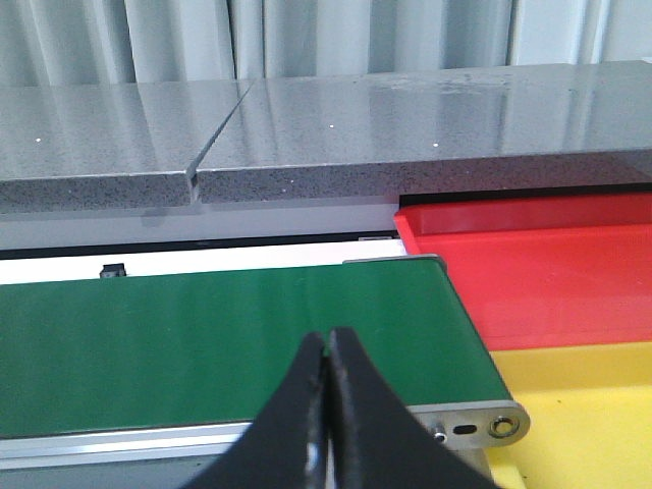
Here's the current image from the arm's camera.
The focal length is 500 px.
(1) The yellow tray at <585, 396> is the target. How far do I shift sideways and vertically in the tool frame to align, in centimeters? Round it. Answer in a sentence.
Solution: The alignment correction needed for the yellow tray at <585, 396> in gripper coordinates is 17 cm right and 14 cm down.
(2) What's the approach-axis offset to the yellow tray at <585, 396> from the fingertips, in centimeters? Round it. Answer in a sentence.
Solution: The fingertips would come level with the yellow tray at <585, 396> after a forward move of 17 cm.
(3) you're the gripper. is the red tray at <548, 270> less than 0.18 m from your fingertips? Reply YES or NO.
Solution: NO
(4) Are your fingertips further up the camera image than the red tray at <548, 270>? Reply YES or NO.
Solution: NO.
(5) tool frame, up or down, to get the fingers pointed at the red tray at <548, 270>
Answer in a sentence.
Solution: To aim directly at the red tray at <548, 270>, the end effector must shift, in its own frame, down.
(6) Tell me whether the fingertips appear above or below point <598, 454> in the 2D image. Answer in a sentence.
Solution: The fingertips appear above point <598, 454> in the 2D image.
